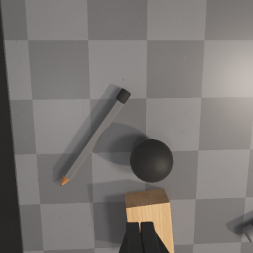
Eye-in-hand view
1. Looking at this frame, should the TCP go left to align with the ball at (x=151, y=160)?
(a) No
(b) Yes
a
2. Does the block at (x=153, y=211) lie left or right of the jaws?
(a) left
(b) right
b
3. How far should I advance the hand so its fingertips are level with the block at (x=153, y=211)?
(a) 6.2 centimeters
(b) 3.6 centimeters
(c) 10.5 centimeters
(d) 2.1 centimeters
c
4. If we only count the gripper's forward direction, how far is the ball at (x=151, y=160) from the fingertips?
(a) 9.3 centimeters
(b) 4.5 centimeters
a
